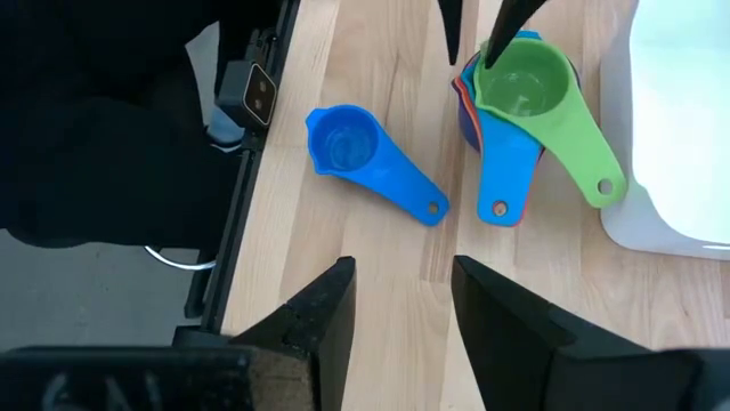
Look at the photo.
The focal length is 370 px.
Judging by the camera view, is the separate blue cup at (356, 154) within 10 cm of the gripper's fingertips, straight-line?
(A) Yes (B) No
(B) No
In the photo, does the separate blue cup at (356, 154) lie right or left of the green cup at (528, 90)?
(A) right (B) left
(B) left
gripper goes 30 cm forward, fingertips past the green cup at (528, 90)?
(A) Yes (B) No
(A) Yes
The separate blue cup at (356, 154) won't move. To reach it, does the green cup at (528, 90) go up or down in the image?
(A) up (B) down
(B) down
